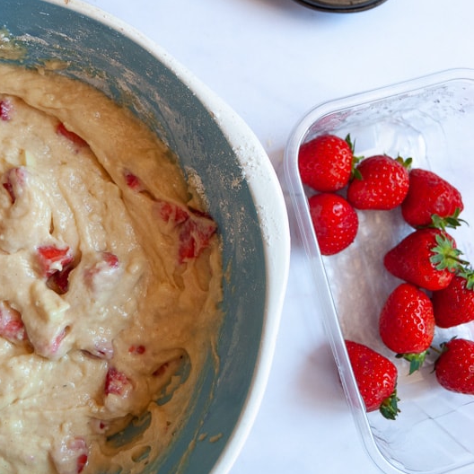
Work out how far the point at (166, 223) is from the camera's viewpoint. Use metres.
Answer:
0.411 metres
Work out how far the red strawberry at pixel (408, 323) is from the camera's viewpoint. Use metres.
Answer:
0.427 metres
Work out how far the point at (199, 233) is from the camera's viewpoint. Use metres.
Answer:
0.404 metres
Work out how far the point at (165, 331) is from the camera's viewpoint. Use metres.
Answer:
0.410 metres
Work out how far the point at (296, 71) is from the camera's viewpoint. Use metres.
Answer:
0.459 metres
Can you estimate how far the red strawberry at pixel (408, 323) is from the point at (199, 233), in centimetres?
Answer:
11.6 centimetres
